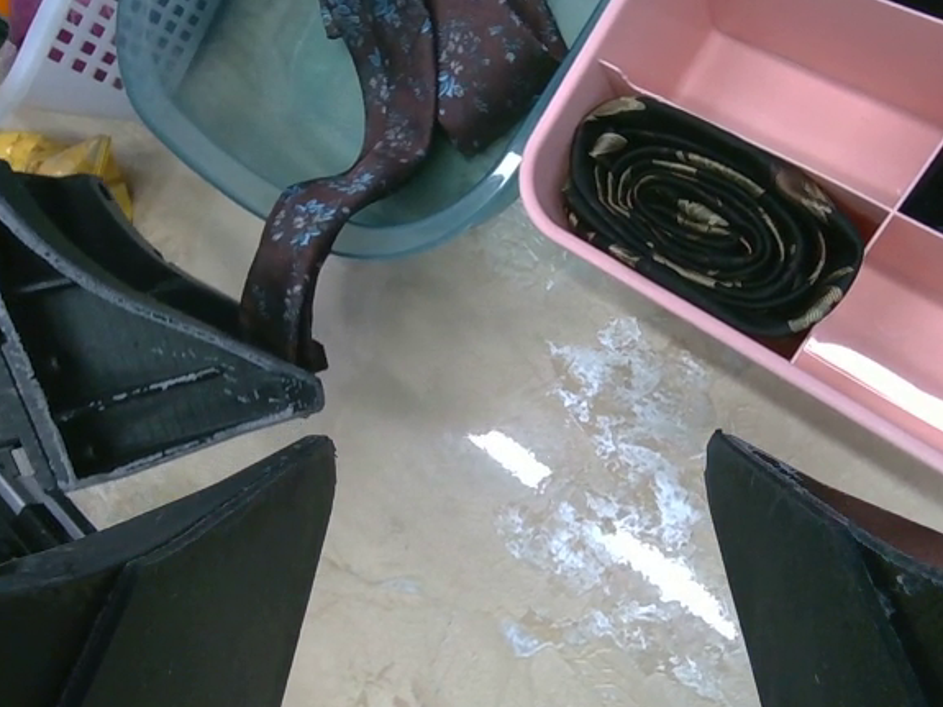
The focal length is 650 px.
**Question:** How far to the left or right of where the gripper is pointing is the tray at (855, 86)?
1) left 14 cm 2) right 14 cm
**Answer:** 2)

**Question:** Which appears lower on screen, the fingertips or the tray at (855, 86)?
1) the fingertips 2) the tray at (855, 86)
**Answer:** 1)

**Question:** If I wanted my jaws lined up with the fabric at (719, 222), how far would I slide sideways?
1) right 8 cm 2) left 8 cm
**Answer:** 1)

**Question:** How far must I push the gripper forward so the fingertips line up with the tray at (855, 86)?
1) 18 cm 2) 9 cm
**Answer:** 1)

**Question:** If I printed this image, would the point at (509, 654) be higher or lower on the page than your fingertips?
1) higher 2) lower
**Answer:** 2)

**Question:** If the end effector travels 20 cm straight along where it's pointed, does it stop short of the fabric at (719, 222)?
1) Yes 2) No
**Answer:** 2)

